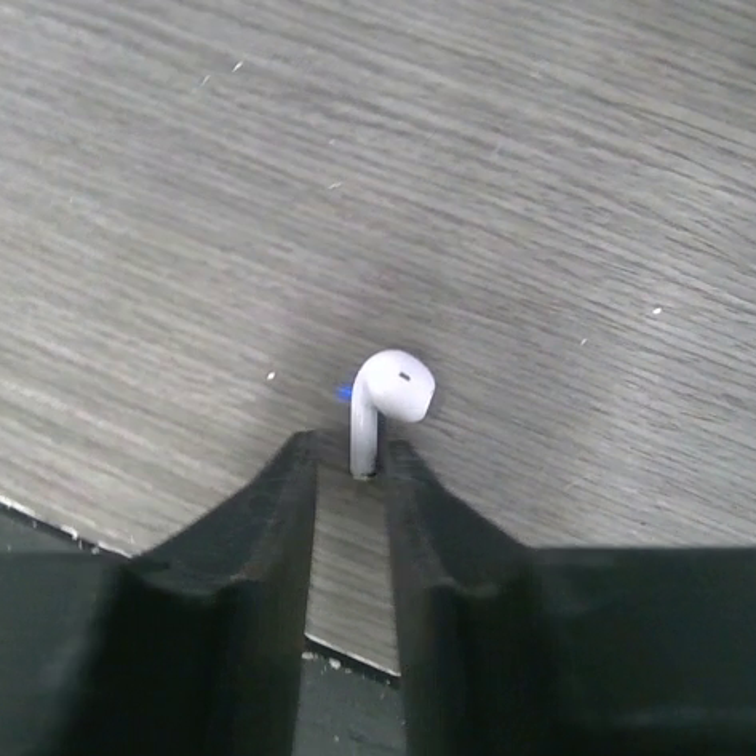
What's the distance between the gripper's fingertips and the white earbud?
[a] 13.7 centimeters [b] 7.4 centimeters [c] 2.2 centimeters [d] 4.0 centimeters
[c]
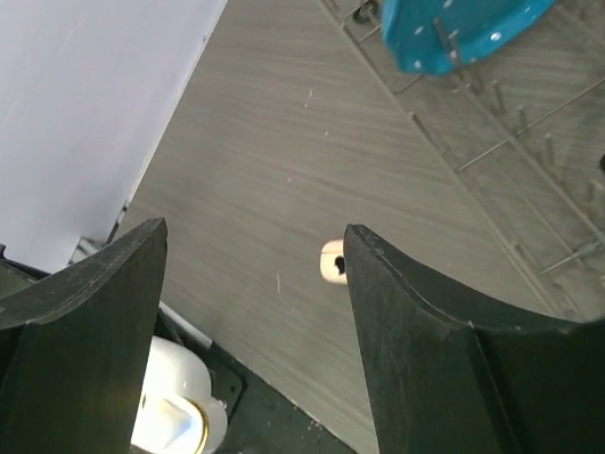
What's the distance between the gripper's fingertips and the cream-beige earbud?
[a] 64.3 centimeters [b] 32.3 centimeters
[b]
